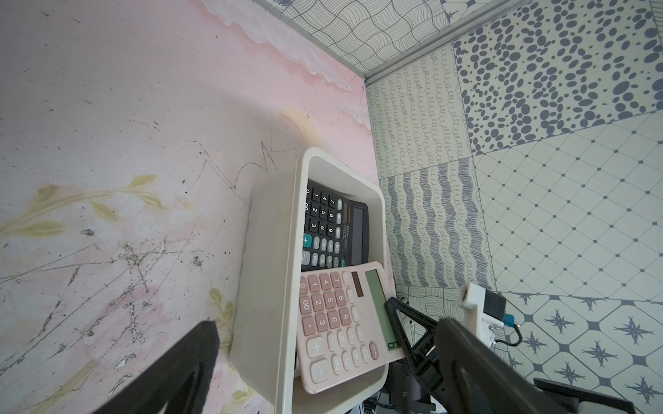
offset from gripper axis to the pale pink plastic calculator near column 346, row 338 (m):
0.023 to the right / 0.175 down
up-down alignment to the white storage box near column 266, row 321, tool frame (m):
0.146 down
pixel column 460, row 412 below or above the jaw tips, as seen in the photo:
below
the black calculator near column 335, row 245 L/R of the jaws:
right
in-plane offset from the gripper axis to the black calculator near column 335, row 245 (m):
0.012 to the right / 0.127 down
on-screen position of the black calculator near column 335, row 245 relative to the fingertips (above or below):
above
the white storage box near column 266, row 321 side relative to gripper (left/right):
left
